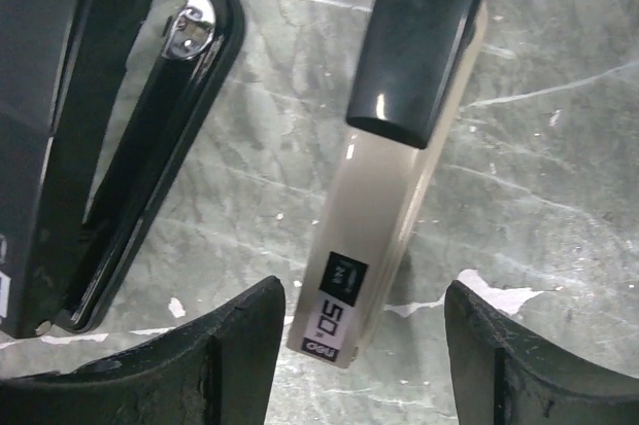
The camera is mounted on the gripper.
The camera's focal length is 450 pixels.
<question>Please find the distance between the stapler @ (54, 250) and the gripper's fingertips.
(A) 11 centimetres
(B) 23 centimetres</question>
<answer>(A)</answer>
